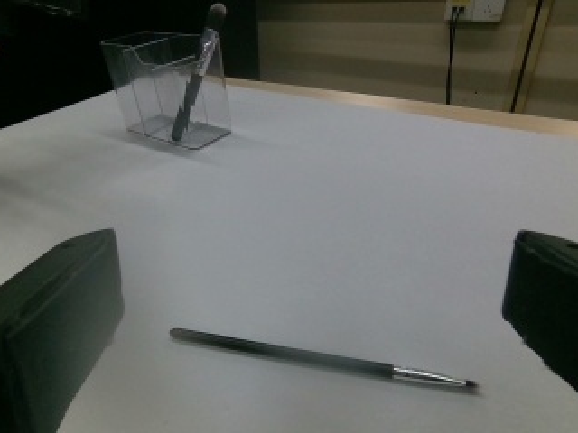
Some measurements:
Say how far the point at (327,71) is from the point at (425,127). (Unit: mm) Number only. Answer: 1341
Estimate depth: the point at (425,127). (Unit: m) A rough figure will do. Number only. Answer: 0.41
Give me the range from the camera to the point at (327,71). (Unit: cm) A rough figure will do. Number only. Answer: 165
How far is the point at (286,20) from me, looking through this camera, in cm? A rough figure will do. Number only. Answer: 164
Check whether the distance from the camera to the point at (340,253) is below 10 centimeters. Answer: no
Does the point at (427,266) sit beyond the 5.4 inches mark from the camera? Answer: yes
